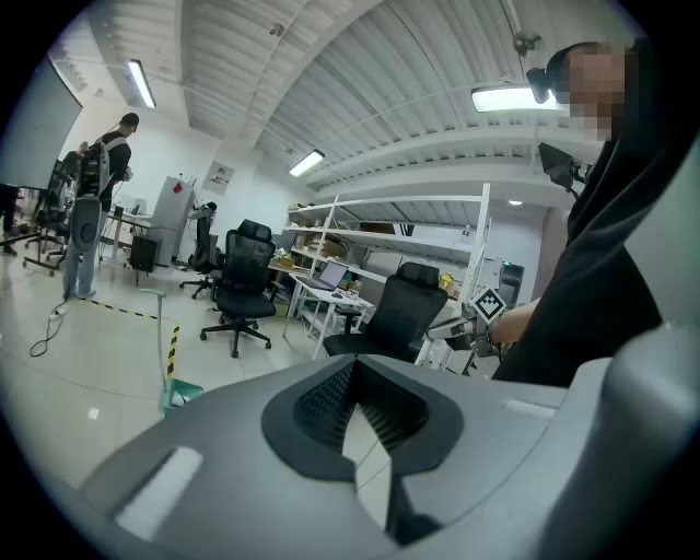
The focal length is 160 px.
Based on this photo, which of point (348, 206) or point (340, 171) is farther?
point (340, 171)

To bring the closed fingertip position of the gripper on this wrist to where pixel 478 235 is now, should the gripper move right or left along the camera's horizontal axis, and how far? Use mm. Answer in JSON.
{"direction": "right", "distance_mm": 919}

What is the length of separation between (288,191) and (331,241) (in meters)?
2.110

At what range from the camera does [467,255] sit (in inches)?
47.72

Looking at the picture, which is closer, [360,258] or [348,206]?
[348,206]

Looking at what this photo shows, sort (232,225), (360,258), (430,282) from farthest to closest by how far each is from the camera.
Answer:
(360,258) > (232,225) > (430,282)

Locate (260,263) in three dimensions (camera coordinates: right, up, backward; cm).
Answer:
(-96.2, 14.7, -160.5)

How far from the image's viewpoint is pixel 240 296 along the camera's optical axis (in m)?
1.334

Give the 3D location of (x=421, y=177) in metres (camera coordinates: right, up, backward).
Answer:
(1.023, 1.469, -2.120)

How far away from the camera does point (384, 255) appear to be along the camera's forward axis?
365.6 cm

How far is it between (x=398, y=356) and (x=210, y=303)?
2.292 meters

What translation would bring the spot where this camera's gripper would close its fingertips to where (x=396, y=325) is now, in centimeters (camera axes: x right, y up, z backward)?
(32.8, -31.7, -109.7)

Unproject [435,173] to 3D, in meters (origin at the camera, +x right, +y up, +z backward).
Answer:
(1.179, 1.466, -1.962)

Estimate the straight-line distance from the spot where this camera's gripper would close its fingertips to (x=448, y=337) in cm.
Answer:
32.5

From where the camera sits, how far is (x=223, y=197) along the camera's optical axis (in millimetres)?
2632

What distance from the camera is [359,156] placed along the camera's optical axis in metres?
2.462

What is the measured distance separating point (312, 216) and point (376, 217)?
1.642 m

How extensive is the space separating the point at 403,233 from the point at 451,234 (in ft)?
6.127

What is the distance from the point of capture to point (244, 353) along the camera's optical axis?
1246 mm

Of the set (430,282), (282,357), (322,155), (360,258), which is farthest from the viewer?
(360,258)

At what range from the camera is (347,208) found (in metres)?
2.429

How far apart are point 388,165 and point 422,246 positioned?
1.958 meters

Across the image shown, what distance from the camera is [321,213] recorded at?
3.074 metres

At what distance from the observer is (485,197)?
100.1cm

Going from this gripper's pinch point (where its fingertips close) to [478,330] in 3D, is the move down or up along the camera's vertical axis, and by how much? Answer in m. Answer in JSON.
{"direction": "down", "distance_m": 0.066}

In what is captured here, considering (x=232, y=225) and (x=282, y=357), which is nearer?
(x=282, y=357)

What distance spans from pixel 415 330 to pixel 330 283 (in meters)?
0.886
